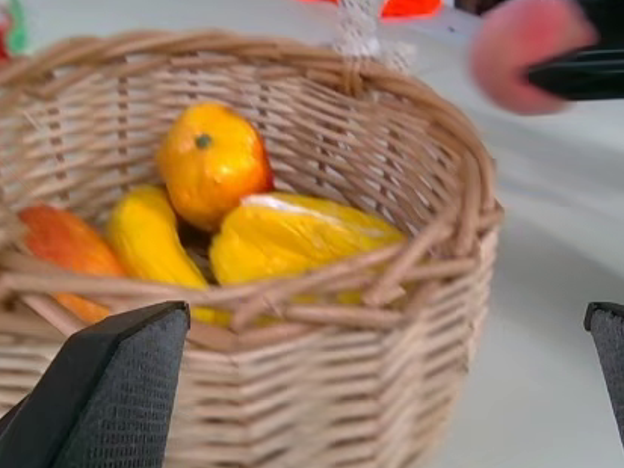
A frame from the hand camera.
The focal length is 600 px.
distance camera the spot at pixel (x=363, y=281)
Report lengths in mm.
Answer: 144 mm
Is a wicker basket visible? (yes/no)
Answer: yes
